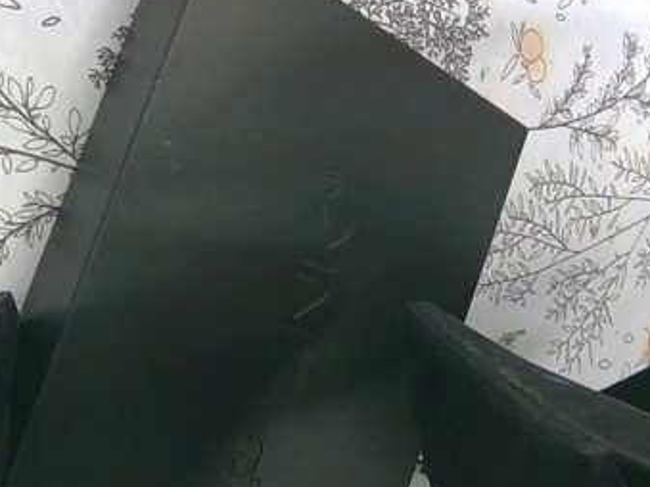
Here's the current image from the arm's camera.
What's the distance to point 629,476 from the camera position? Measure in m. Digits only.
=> 0.074
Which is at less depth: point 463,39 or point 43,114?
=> point 43,114
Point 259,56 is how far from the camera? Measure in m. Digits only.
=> 0.145
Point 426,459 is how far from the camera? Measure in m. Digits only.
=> 0.138
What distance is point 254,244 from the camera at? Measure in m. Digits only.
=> 0.149
